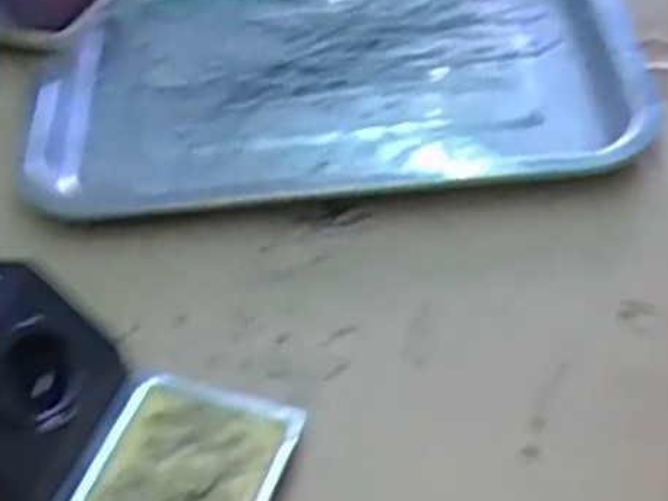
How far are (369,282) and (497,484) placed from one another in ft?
0.34

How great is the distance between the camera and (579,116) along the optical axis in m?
0.49

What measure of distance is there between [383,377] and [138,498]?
108mm

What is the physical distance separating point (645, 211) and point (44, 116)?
29.4cm

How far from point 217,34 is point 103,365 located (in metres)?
0.24

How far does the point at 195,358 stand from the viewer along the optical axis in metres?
0.42

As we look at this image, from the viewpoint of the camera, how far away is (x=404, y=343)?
42.9cm

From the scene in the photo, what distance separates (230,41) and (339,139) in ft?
0.33

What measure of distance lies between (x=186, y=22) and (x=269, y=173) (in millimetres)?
138

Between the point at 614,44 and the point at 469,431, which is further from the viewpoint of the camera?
the point at 614,44

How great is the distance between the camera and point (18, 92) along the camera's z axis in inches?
21.18

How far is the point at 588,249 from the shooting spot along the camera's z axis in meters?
0.44

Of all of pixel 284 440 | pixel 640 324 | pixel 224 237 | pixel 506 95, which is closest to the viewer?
pixel 284 440

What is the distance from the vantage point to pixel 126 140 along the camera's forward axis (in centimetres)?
51.2

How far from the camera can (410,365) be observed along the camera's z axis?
16.55 inches

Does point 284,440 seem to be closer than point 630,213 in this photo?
Yes

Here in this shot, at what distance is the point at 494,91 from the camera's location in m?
0.52

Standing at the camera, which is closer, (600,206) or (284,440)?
(284,440)

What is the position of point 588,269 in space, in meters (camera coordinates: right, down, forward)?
(0.110, 0.008, 0.435)

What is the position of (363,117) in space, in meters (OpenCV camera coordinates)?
(0.015, -0.067, 0.509)

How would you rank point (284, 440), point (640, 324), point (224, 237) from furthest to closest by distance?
1. point (224, 237)
2. point (640, 324)
3. point (284, 440)

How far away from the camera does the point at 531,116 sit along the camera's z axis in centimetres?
50.8

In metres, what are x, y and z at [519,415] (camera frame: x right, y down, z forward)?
(0.073, 0.064, 0.395)
